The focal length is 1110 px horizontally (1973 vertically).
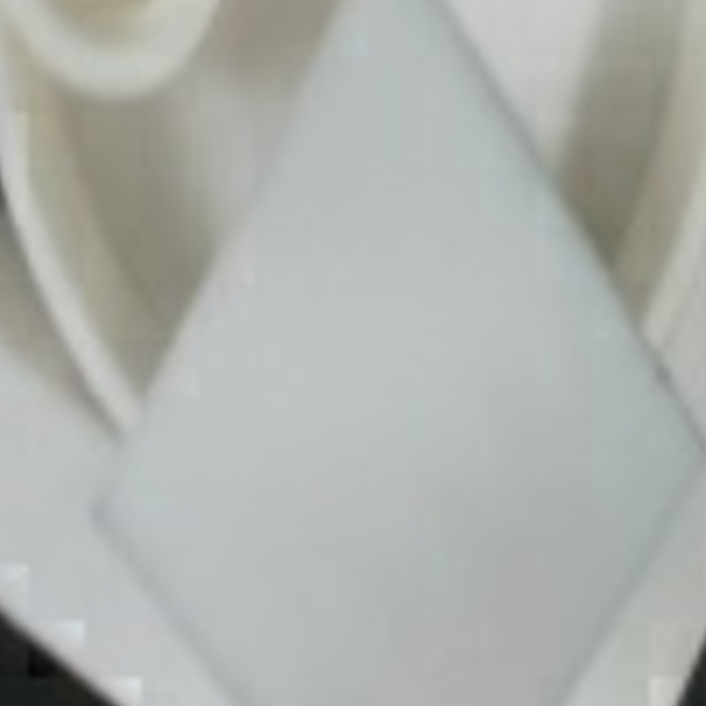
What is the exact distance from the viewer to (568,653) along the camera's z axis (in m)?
0.094

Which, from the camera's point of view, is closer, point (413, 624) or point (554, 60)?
point (413, 624)

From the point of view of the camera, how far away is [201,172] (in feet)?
0.560

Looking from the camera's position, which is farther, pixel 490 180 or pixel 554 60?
pixel 554 60

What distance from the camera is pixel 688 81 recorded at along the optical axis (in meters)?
0.158

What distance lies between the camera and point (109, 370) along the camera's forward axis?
0.153m

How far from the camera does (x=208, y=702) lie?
16.1 cm

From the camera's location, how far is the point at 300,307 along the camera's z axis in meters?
0.090

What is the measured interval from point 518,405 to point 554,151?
8.4 cm

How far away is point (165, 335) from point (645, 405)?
9.7 centimetres

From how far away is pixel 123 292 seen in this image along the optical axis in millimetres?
167

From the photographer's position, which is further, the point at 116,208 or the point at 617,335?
the point at 116,208

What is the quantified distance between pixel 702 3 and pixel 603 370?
0.077 m

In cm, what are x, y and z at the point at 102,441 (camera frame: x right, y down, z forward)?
(-3.4, 0.7, 15.4)

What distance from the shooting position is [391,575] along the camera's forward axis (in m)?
0.094

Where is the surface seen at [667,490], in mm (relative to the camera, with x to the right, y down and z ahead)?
(27, 7, 93)

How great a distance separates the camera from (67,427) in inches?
6.05

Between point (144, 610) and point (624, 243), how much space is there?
76 millimetres

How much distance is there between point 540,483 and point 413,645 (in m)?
0.013

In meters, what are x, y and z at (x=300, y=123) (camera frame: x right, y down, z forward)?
(-0.004, -0.010, 0.088)
